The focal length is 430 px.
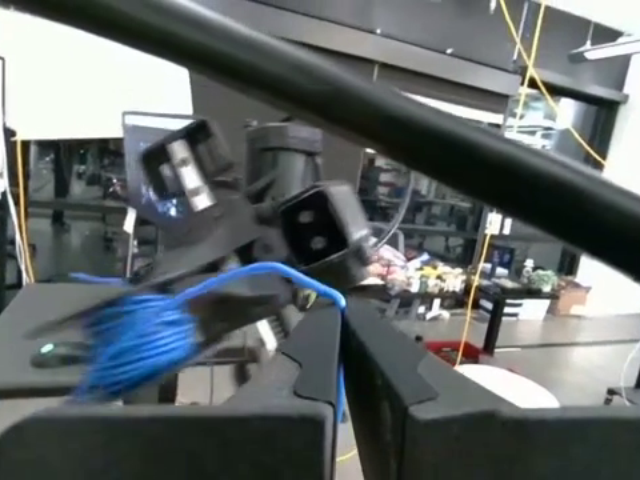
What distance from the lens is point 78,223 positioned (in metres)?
3.27

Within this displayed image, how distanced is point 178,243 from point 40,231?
3.54 m

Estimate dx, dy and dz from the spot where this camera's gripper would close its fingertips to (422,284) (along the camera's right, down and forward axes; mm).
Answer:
(573, 236, 2373)

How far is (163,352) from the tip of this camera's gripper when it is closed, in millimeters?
93

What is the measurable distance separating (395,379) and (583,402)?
355.9 centimetres

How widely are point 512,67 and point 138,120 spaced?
412.2 centimetres

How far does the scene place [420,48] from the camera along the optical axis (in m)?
3.78

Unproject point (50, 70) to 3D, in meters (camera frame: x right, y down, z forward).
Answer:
(-1.796, -1.131, 2.751)

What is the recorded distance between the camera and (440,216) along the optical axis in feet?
14.43

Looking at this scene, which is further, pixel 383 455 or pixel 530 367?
pixel 530 367

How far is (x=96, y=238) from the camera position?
331.2 centimetres

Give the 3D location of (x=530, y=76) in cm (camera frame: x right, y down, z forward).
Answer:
(207.5, -162.0, 433.5)

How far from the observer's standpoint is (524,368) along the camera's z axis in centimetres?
335.4

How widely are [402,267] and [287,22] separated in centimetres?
213.4

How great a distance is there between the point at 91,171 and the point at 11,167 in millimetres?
638

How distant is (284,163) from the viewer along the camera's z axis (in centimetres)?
32.9

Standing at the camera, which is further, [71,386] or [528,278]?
[528,278]

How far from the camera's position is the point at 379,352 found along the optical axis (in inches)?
2.91

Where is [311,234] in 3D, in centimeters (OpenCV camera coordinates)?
(-0.6, -0.4, 27.0)

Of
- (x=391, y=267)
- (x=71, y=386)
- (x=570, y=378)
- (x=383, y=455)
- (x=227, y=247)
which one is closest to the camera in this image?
(x=383, y=455)

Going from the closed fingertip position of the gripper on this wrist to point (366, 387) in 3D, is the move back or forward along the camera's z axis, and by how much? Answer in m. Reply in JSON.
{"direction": "back", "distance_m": 0.033}

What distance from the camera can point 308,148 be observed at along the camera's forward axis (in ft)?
1.11

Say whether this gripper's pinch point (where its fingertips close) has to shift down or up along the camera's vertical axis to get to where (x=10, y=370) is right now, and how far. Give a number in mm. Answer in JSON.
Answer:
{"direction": "down", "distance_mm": 253}

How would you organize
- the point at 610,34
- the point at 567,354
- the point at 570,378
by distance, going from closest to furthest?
the point at 570,378, the point at 567,354, the point at 610,34

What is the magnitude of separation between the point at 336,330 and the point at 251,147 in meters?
0.28

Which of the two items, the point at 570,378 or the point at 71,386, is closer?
the point at 71,386

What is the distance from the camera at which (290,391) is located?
2.40 inches
